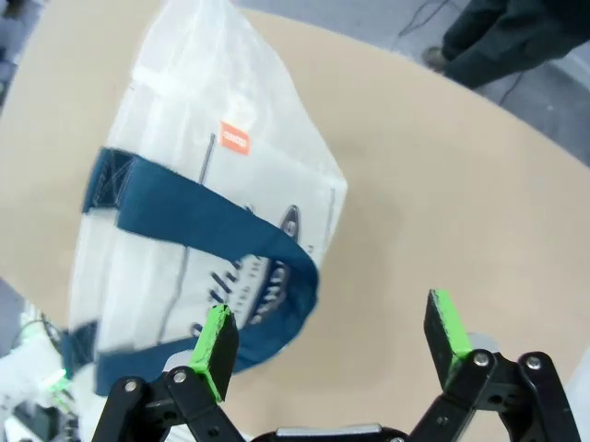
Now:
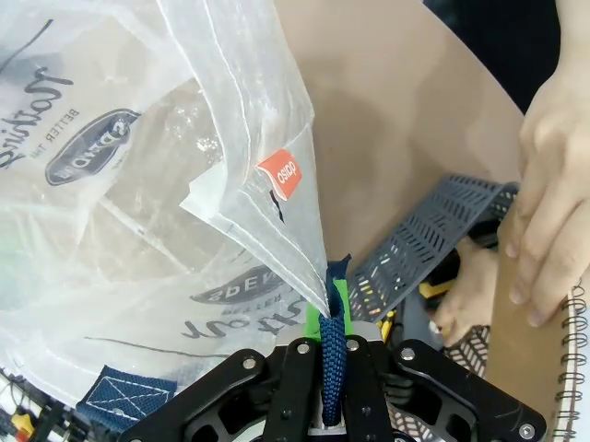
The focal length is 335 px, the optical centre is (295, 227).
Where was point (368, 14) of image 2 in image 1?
[352, 82]
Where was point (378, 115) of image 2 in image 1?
[390, 166]
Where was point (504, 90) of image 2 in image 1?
[489, 101]
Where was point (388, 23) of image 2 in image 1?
[371, 84]
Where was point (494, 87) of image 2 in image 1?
[480, 103]
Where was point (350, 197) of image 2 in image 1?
[390, 243]
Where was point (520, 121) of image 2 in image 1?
[513, 122]
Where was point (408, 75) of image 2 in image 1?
[403, 122]
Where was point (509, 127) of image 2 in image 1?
[506, 132]
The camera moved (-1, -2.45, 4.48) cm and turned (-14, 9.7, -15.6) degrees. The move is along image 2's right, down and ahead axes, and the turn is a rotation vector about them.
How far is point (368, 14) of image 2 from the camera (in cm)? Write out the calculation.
Match in image 1: (352, 82)
Lens distortion: too large to triangulate
Depth by eye ~ 31.2 cm
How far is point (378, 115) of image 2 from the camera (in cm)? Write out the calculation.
Match in image 1: (390, 166)
Lens distortion: too large to triangulate
Depth by eye ~ 35.0 cm
